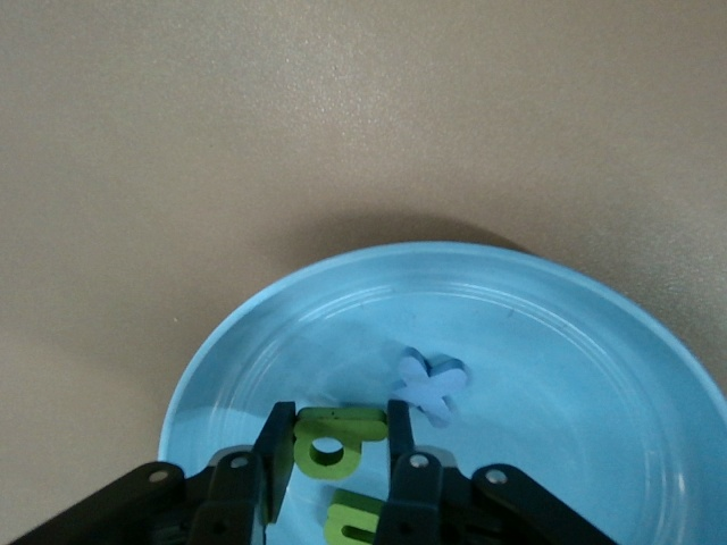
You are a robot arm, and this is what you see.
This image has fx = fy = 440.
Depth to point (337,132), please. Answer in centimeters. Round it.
It's about 15 centimeters away.

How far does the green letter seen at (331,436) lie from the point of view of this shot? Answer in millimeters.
About 148 millimeters.

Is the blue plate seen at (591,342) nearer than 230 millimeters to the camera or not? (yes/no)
Yes.

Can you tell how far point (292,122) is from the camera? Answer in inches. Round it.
I'd say 6 inches.

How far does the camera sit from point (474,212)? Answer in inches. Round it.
That's 6 inches.

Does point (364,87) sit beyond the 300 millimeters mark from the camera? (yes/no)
No.

